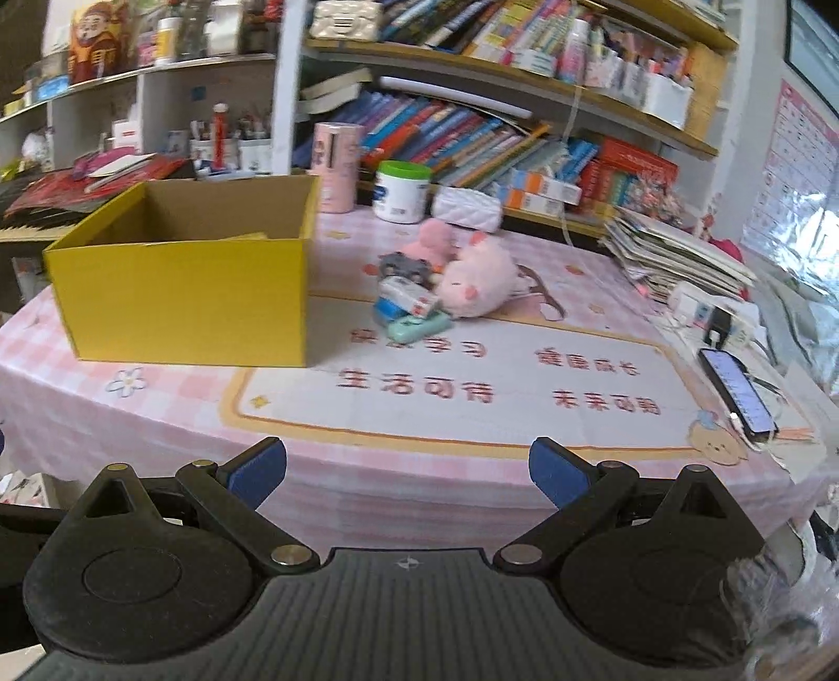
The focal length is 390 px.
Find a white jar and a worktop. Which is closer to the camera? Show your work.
White jar: pixel (401, 191), depth ≈ 63.0 cm
Worktop: pixel (173, 414), depth ≈ 26.4 cm
Compare the depths: 26.4 < 63.0
Closer: worktop
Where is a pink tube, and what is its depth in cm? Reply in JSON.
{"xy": [335, 168], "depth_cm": 61.8}
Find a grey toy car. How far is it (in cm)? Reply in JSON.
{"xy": [401, 265], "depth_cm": 42.5}
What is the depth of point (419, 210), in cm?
66.2
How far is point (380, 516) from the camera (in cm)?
28.6
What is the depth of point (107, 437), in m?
0.276
